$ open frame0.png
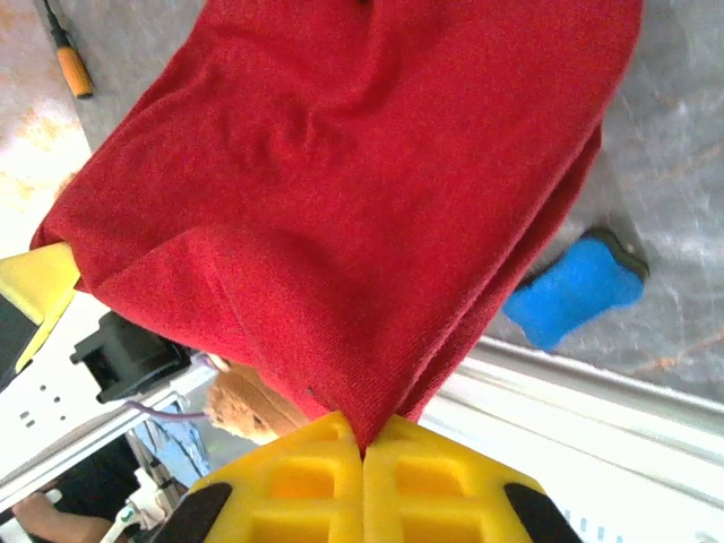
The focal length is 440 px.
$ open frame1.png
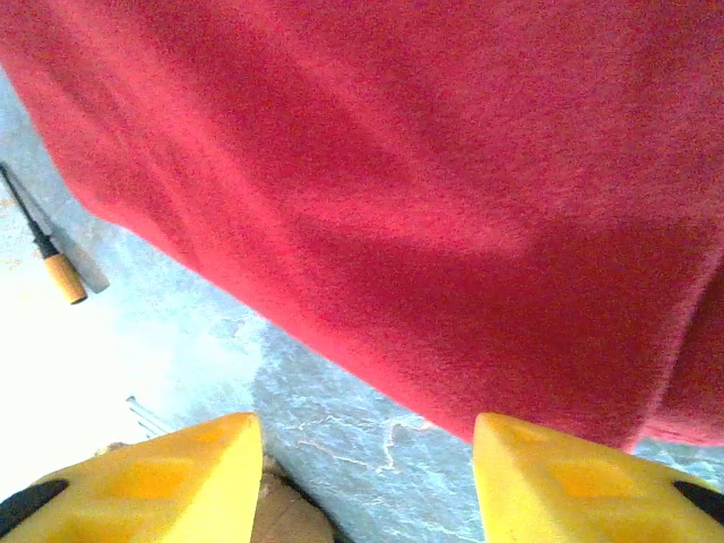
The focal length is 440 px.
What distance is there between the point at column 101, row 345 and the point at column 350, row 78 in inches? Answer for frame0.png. 13.8
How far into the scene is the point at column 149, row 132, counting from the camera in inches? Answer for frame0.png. 10.1
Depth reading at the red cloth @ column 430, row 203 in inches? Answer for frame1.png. 5.0
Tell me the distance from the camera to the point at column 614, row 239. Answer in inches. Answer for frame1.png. 4.1
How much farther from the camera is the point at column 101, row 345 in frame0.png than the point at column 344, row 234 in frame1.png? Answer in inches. 10.5
